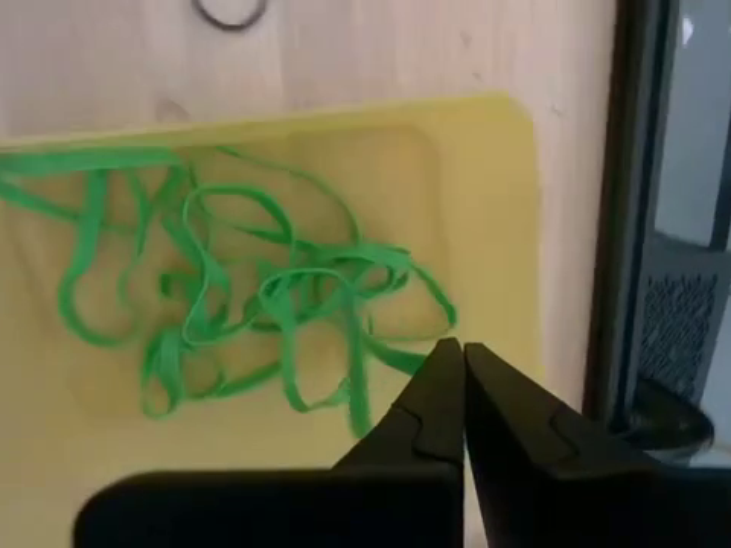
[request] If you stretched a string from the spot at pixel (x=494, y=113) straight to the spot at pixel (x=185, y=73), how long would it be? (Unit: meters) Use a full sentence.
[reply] The distance of the spot at pixel (x=494, y=113) from the spot at pixel (x=185, y=73) is about 0.130 m.
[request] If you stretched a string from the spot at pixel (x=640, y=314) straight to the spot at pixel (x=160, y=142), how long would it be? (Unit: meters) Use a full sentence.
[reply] The distance of the spot at pixel (x=640, y=314) from the spot at pixel (x=160, y=142) is about 0.247 m.
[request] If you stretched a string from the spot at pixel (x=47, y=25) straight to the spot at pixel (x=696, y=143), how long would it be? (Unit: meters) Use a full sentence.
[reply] The distance of the spot at pixel (x=47, y=25) from the spot at pixel (x=696, y=143) is about 1.515 m.
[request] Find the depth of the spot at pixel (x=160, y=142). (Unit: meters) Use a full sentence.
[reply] The camera is separated from the spot at pixel (x=160, y=142) by 0.195 m.
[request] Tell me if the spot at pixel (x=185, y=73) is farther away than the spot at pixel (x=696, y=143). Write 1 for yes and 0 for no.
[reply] 0
